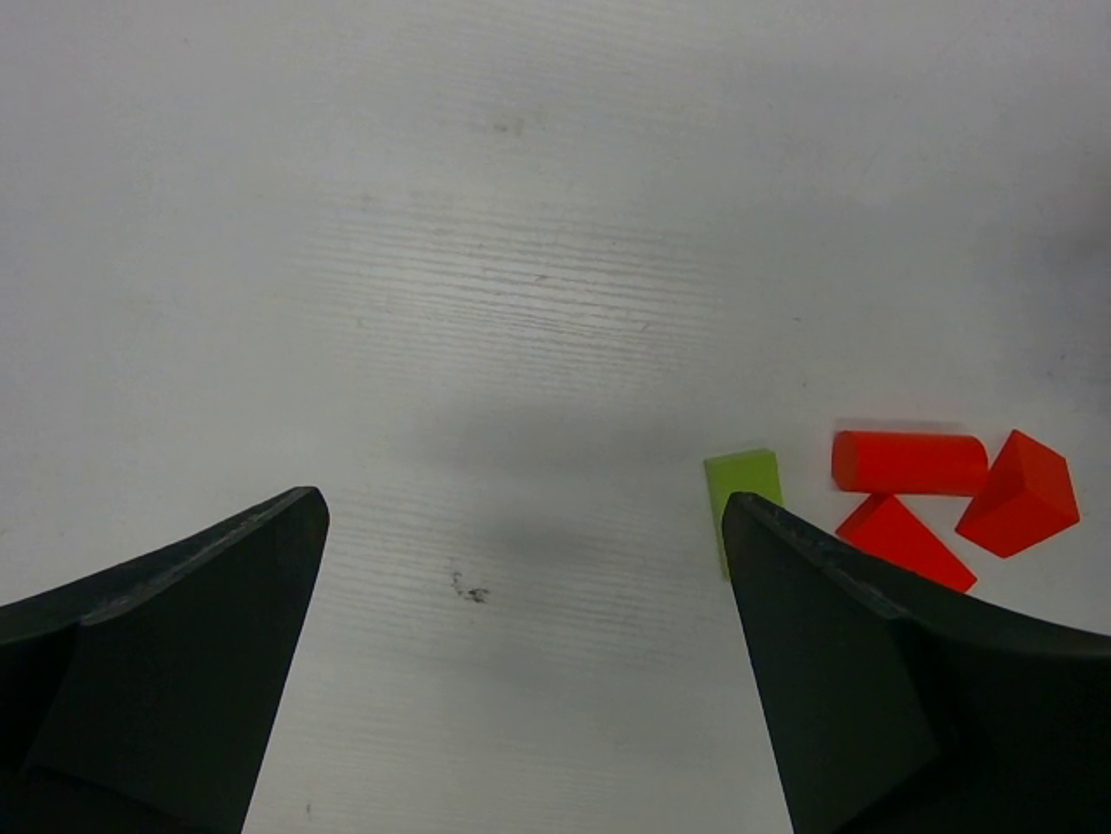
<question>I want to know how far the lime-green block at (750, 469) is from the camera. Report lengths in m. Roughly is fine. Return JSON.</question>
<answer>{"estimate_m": 0.26}</answer>
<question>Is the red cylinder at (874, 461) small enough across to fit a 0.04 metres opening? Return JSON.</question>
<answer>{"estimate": true}</answer>
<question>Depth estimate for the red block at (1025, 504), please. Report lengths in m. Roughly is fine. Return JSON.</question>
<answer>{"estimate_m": 0.25}</answer>
